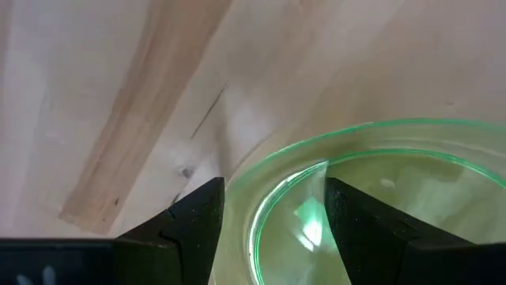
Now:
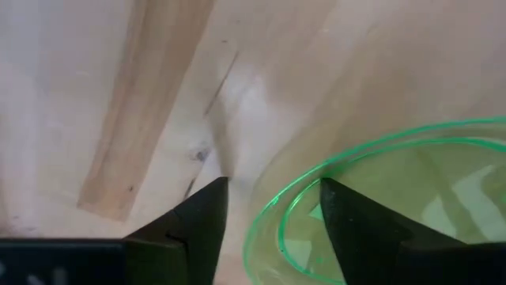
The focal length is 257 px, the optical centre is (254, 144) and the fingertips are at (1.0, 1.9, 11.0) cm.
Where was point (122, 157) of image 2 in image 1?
[112, 169]
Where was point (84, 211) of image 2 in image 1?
[65, 223]
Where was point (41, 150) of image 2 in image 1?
[33, 158]
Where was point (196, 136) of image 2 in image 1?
[184, 154]
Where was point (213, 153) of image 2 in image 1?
[198, 170]
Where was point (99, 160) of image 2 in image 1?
[89, 170]
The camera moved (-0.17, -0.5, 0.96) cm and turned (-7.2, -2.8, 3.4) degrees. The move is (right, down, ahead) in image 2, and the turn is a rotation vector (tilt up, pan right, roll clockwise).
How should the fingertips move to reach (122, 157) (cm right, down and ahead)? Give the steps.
Match in image 1: (112, 169)
Lens distortion: small
Corrected for the turn = (112, 169) rotated by (7.2, 2.8, -3.4) degrees = (130, 144)
Shift in y = 144 - 157 = -13 px
Pixels from centre = 144 - 144 = 0 px
Depth = (focal length * move down - pixels from centre * move ahead) / shift = (257 * (-0.5) - 0 * 0.96) / (-13) = (-128.5 - 0) / (-13) = -128.5 / (-13) = 9.9 cm
Right of the camera = (x - centre x) * depth / focal length = (122 - 254) * 9.9 / 257 = -5.1 cm
Down from the camera = (y - centre y) * depth / focal length = (157 - 144) * 9.9 / 257 = 0.5 cm
Offset = (right, down, depth) - fingertips = (-5.1, 0.5, 9.9) - (1.0, 1.9, 11.0) = (-6.1, -1.4, -1.1) cm
Between the fingers? no
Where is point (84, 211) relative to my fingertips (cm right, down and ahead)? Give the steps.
Match in image 1: (65, 223)
Lens distortion: small
Corrected for the turn = (65, 223) rotated by (7.2, 2.8, -3.4) degrees = (93, 197)
Shift in y = 197 - 211 = -14 px
Pixels from centre = 197 - 144 = 53 px
Depth = (focal length * move down - pixels from centre * move ahead) / shift = (257 * (-0.5) - 53 * 0.96) / (-14) = (-128.5 - 50.88) / (-14) = -179.38 / (-14) = 12.8 cm
Right of the camera = (x - centre x) * depth / focal length = (84 - 254) * 12.8 / 257 = -8.5 cm
Down from the camera = (y - centre y) * depth / focal length = (211 - 144) * 12.8 / 257 = 3.3 cm
Offset = (right, down, depth) - fingertips = (-8.5, 3.3, 12.8) - (1.0, 1.9, 11.0) = (-9.5, 1.4, 1.8) cm
Between the fingers? no
